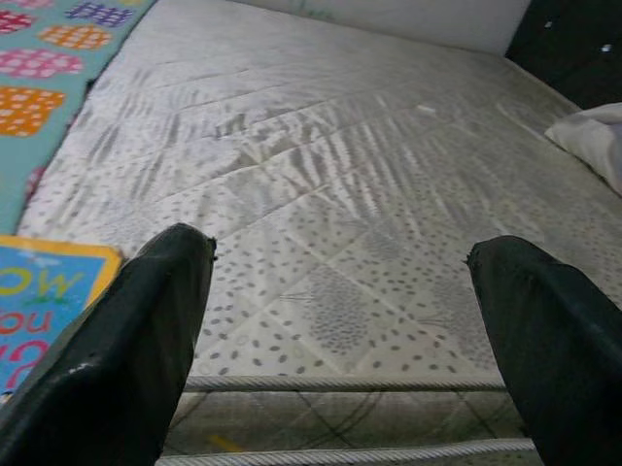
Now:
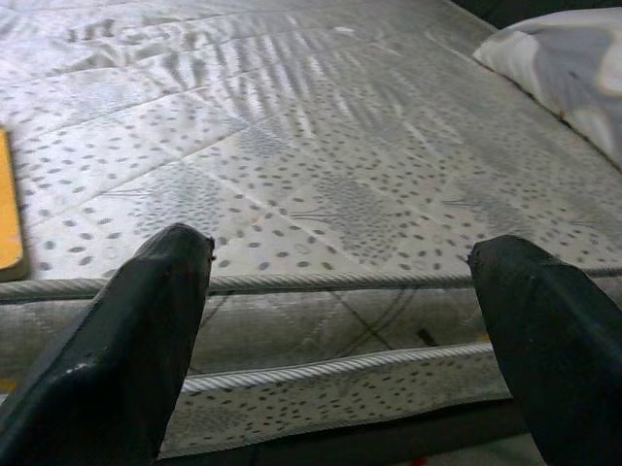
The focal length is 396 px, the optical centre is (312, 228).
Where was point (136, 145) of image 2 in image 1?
[292, 249]
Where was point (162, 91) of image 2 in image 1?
[298, 192]
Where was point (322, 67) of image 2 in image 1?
[416, 158]
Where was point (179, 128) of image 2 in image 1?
[319, 231]
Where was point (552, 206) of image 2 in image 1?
out of view
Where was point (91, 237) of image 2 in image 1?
[281, 337]
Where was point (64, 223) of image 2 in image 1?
[260, 324]
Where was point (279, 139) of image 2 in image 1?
[396, 241]
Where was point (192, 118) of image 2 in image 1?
[326, 221]
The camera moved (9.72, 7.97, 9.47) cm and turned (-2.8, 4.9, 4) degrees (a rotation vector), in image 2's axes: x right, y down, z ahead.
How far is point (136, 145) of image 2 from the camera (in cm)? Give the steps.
Same point in image 1: (292, 249)
Lens distortion: small
Corrected for the turn = (292, 249) rotated by (2.8, -4.9, -4) degrees = (259, 232)
Parallax in x = 259 − 136 = 123 px
Pixels from centre = 259 − 312 = -53 px
Depth = (focal length × move right − pixels from centre × move ahead) ÷ parallax = (396 × 9.72 − (-53) × 9.47) ÷ 123 = (3849.12 − (-501.91)) ÷ 123 = 4351.03 ÷ 123 = 35.4 cm
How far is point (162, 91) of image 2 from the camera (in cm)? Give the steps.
Same point in image 1: (298, 192)
Lens distortion: small
Corrected for the turn = (298, 192) rotated by (2.8, -4.9, -4) degrees = (261, 174)
Parallax in x = 261 − 162 = 99 px
Pixels from centre = 261 − 312 = -51 px
Depth = (focal length × move right − pixels from centre × move ahead) ÷ parallax = (396 × 9.72 − (-51) × 9.47) ÷ 99 = (3849.12 − (-482.97)) ÷ 99 = 4332.09 ÷ 99 = 43.8 cm
